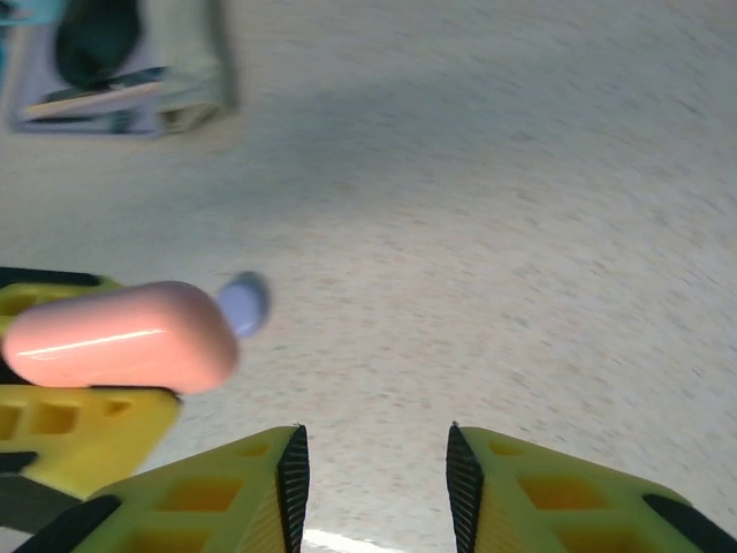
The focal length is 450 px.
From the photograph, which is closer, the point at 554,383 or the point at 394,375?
the point at 554,383

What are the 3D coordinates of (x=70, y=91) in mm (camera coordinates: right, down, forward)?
(-358, -226, 533)

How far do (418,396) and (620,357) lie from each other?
0.428 feet

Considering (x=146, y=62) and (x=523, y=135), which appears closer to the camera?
(x=523, y=135)

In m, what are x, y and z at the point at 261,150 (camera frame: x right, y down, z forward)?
(-0.099, -0.119, 0.411)

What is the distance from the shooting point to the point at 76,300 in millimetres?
126

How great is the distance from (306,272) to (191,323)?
250 millimetres

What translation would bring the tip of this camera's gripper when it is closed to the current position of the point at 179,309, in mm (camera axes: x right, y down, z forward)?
(-52, -27, 26)

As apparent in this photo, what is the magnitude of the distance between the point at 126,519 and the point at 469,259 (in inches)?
11.09

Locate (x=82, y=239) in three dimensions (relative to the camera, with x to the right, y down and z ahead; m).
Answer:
(-0.322, -0.047, 0.499)

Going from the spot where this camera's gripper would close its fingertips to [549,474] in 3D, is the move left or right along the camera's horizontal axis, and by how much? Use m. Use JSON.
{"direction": "right", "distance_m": 0.026}

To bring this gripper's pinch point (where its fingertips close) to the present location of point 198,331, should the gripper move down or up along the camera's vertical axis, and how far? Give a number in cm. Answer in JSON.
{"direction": "up", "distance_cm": 2.1}

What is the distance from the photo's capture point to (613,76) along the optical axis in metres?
0.295

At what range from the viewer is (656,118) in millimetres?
281

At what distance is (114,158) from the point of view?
0.498m

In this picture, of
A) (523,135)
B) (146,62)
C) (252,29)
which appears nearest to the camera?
(523,135)

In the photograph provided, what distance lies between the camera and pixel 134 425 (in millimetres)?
131

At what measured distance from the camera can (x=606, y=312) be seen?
0.276 meters

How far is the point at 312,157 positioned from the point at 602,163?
0.224 metres

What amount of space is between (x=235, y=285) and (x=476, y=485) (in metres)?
0.342

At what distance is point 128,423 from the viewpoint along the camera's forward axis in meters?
0.129

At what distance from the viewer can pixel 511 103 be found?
1.053ft

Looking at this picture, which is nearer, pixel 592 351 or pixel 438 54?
pixel 592 351

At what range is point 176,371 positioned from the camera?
12.7 cm

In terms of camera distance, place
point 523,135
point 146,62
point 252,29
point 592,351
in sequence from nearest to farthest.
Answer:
point 592,351
point 523,135
point 252,29
point 146,62

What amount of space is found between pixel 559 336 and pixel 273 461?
252 mm

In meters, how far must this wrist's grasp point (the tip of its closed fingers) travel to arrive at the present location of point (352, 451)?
0.254
